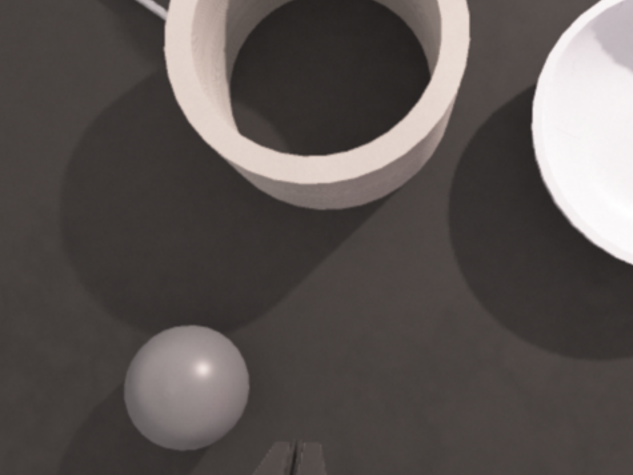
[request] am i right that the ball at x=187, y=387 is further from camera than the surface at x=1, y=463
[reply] No.
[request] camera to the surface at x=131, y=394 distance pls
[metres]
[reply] 0.199
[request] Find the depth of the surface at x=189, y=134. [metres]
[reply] 0.243
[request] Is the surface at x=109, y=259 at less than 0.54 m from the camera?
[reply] Yes.
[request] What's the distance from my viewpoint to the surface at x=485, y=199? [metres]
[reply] 0.228
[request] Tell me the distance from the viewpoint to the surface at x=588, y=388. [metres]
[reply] 0.217
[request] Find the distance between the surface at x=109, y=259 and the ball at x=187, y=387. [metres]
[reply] 0.072
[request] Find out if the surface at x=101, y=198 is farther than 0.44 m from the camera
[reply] No.
